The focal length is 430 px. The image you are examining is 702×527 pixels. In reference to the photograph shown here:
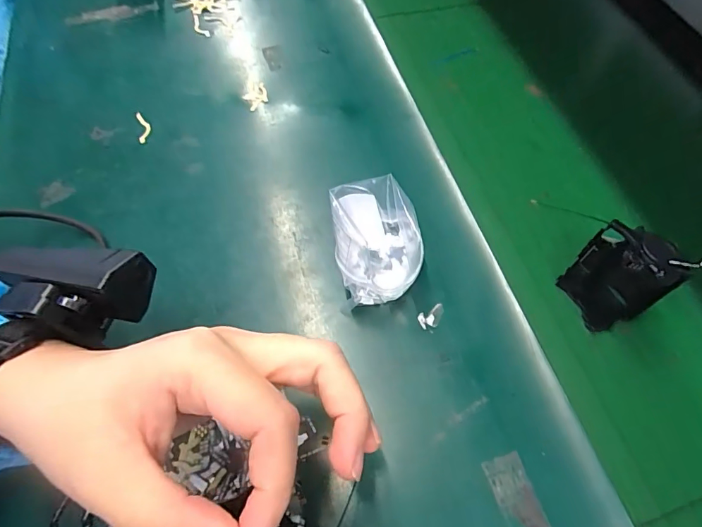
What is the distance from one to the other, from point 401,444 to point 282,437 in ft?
0.414

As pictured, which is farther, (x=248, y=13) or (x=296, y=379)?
(x=248, y=13)

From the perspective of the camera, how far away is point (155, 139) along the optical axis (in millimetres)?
378

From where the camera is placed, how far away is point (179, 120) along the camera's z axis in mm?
387

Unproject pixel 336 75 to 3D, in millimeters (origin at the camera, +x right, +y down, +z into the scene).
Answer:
(-12, -172, 398)

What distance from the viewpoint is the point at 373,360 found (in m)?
0.272

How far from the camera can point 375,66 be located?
0.391 metres

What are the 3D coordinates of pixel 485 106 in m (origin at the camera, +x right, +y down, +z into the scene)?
(0.133, -0.154, 0.413)

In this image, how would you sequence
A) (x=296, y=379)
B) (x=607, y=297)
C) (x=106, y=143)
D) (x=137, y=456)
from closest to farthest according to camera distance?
(x=137, y=456), (x=296, y=379), (x=607, y=297), (x=106, y=143)

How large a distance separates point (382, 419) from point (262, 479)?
0.128 metres

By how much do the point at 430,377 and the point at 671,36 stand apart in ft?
1.600

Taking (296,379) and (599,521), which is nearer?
(296,379)

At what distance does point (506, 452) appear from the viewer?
0.238 m

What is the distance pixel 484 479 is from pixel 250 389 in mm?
160

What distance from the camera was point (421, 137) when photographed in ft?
1.172

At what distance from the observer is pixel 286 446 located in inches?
5.66

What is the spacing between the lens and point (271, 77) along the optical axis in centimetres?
40.9

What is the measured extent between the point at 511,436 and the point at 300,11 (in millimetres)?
448

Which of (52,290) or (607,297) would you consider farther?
(607,297)

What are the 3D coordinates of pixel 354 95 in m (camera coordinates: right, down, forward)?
(0.004, -0.151, 0.387)

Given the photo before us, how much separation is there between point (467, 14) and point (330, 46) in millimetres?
170

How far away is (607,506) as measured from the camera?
0.218 meters

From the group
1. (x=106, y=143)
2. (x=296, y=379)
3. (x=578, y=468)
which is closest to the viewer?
(x=296, y=379)
